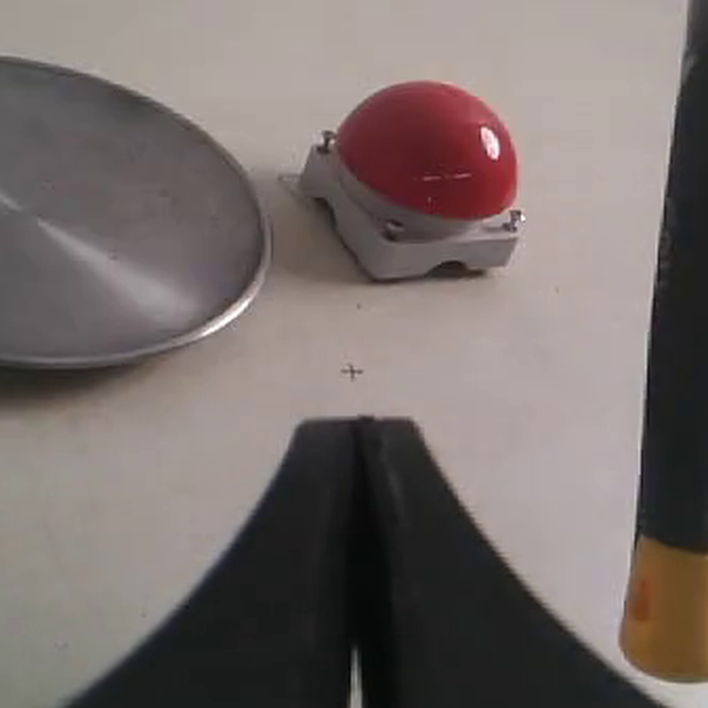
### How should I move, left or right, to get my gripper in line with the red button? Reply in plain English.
To reach the red button, the hand has to go right.

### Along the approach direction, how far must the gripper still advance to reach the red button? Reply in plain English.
To be level with the red button, the gripper must still advance 34.7 cm.

